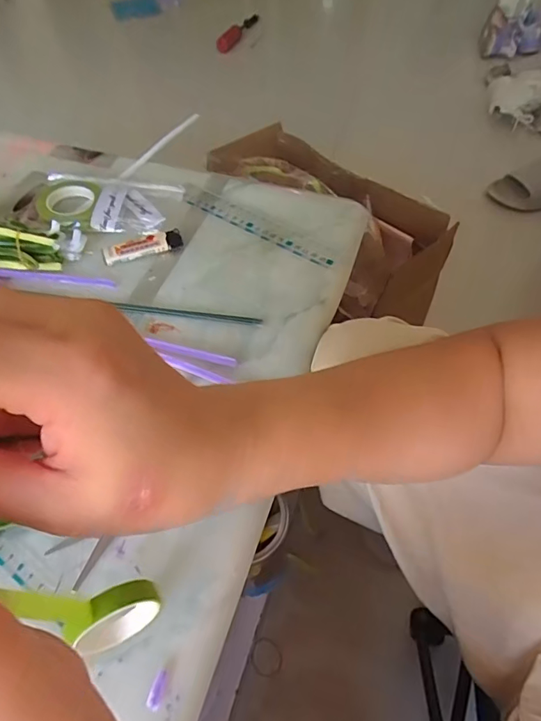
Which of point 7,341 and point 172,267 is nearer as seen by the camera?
point 7,341

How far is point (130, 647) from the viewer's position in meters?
0.290

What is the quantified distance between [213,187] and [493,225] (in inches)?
35.18

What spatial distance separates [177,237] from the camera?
487mm

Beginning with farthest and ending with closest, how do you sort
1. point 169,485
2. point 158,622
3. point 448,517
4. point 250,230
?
point 250,230, point 448,517, point 158,622, point 169,485

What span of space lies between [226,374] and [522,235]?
3.516ft

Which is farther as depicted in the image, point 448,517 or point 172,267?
point 172,267

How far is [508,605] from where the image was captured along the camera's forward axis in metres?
0.403

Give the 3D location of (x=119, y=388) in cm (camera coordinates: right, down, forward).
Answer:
(-4.3, 0.8, 13.7)

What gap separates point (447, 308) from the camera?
1.245m

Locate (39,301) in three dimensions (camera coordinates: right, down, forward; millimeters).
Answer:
(-70, -18, 147)

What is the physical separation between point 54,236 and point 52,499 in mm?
370

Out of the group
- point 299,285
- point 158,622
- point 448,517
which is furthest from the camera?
point 299,285

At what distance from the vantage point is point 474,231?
1.185 m

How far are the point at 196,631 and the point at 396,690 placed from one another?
1.584 ft

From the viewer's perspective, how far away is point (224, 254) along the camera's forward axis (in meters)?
0.481

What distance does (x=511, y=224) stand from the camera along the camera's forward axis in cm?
118.1

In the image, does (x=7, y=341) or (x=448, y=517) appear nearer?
(x=7, y=341)

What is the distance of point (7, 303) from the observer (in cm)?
14.0

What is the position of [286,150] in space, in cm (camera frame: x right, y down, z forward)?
(2.8, -37.3, 84.7)

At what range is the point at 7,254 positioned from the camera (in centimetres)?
46.2

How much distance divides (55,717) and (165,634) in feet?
0.584

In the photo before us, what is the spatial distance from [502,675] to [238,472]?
0.408 metres
